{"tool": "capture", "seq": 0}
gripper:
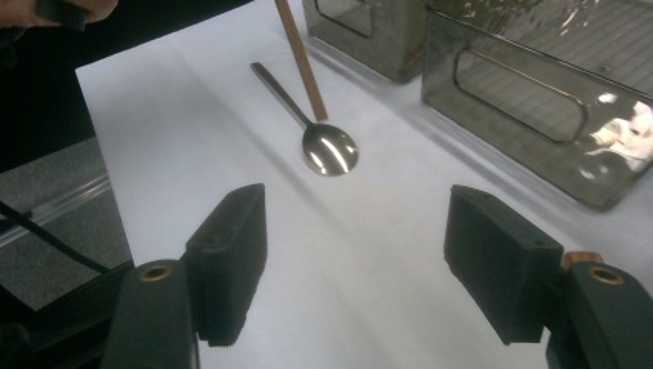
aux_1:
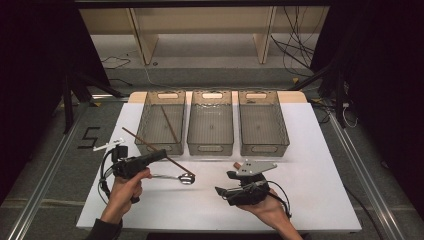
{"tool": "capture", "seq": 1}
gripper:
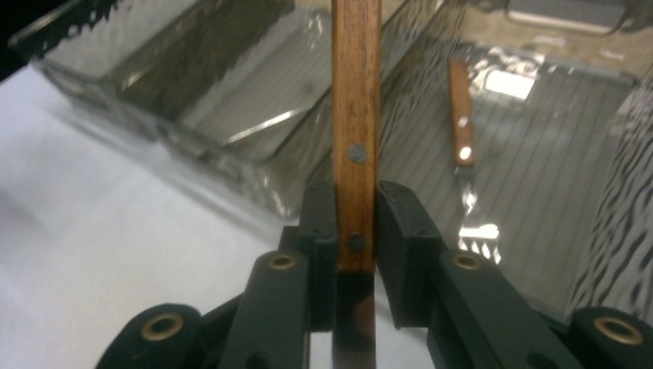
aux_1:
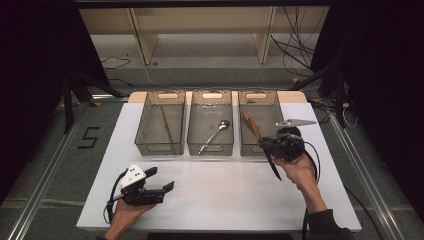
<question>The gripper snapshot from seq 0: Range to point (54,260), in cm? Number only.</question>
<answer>104.6</answer>
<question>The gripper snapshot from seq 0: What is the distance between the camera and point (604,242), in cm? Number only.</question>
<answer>18.3</answer>
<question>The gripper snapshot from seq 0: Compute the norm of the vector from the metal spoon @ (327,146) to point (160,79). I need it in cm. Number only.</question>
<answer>21.7</answer>
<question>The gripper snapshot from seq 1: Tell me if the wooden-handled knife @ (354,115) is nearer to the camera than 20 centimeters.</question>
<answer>Yes</answer>
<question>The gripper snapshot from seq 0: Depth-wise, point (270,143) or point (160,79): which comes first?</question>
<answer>point (270,143)</answer>
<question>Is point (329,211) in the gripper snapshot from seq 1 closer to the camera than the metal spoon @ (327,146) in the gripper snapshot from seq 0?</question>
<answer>Yes</answer>
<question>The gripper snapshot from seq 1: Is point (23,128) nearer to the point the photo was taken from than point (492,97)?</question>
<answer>No</answer>
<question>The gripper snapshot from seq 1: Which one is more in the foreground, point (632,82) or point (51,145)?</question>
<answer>point (632,82)</answer>
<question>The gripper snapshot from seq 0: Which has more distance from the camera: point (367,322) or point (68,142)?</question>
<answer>point (68,142)</answer>
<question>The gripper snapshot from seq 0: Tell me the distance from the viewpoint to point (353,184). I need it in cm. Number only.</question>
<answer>23.2</answer>
